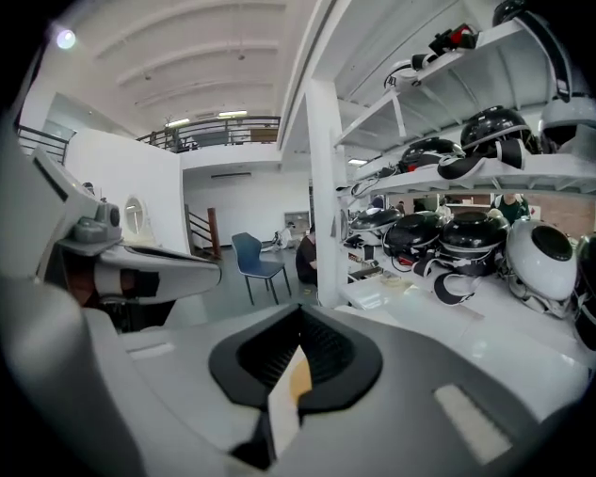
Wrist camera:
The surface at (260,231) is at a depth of 4.39 m.
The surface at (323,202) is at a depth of 1.15 m.
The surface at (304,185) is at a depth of 4.51 m.
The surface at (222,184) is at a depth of 3.87 m.
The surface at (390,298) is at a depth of 0.92 m.
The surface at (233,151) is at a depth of 2.87 m.
